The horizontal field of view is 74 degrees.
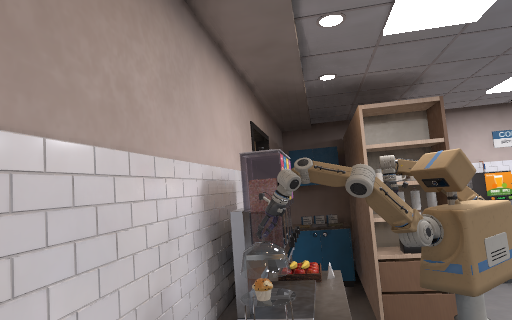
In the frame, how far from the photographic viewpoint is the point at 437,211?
1.24 m

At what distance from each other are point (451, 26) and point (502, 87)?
88.18 inches

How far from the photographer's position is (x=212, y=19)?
1.76 metres

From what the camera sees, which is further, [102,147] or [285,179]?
[285,179]

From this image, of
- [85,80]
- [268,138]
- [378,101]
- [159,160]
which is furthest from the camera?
[378,101]

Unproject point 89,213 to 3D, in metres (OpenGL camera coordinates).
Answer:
(-0.386, -0.124, -0.786)

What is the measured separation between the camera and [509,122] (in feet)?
15.97

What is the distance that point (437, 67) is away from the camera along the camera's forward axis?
3061 mm

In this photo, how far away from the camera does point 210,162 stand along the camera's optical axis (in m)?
1.73

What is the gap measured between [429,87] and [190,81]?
3135 mm

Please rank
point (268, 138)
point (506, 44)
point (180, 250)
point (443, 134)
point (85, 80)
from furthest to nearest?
point (268, 138) → point (443, 134) → point (506, 44) → point (180, 250) → point (85, 80)

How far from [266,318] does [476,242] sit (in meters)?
0.88

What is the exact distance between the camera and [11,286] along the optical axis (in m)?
0.58

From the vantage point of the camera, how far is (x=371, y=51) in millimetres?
2560

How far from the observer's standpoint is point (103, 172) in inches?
33.50

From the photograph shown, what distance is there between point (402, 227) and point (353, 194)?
0.689 feet

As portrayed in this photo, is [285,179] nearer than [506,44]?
Yes

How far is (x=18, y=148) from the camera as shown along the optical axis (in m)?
0.61

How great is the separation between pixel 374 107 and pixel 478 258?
214.4cm

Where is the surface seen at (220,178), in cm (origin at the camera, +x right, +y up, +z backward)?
(-19.3, -10.1, -184.5)

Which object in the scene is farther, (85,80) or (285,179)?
(285,179)

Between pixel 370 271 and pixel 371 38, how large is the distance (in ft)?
7.40

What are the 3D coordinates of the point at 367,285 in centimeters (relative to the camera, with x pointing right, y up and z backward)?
(124.6, -140.3, -379.1)
